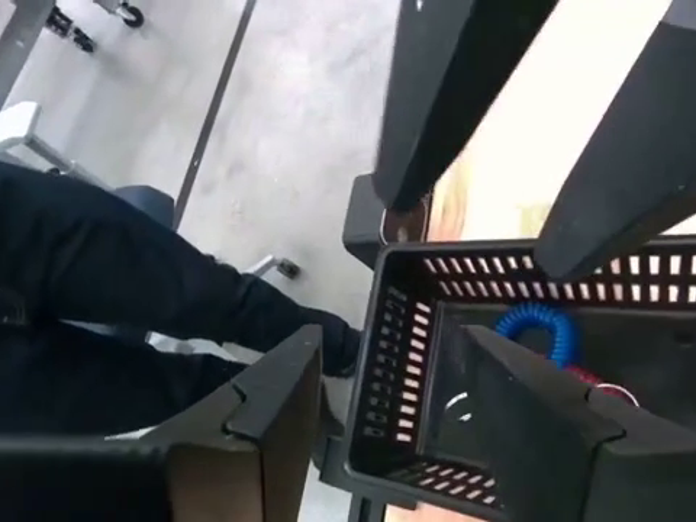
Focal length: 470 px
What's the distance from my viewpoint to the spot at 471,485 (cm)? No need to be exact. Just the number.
20
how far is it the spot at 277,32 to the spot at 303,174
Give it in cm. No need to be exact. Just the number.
86
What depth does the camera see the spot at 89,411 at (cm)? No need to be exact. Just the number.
65
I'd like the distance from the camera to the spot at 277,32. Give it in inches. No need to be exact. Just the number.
82
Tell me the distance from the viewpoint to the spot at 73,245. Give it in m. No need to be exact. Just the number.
0.61
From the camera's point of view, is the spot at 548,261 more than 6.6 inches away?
nope
